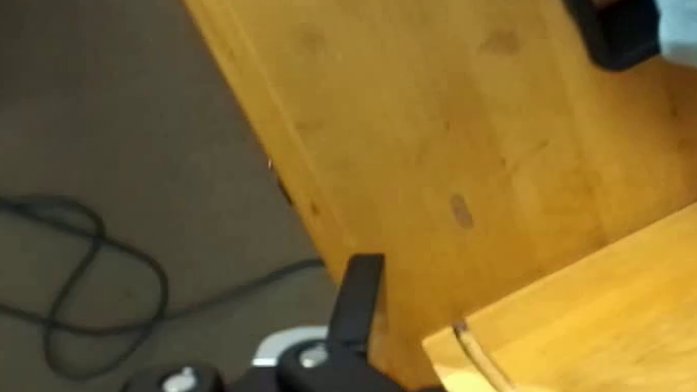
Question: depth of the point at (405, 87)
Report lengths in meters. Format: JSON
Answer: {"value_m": 0.327}

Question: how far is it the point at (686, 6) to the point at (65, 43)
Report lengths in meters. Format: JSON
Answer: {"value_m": 0.949}

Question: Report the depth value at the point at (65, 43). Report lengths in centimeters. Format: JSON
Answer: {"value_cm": 104.0}

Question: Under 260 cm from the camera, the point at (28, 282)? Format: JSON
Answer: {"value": true}

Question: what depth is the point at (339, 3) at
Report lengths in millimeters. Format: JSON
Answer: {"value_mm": 308}

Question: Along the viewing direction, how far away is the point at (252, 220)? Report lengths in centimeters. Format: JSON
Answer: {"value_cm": 118.7}

